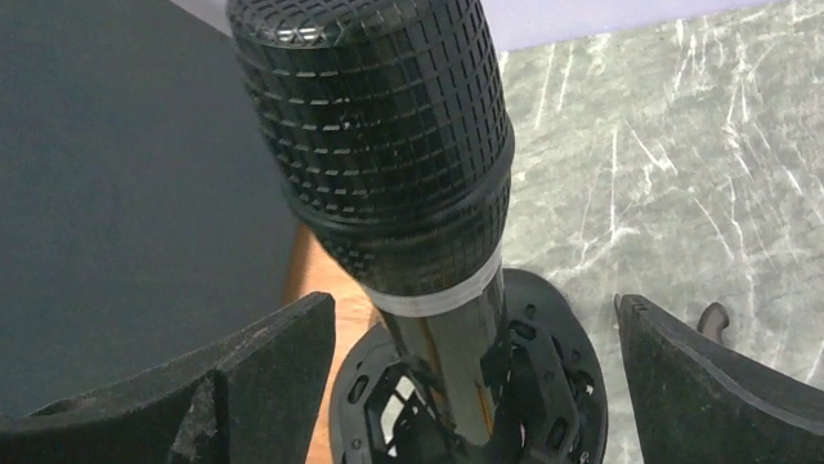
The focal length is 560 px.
Q1. Looking at the image, is the black microphone @ [354, 4] situated on the gripper's left or right?
A1. Hmm, left.

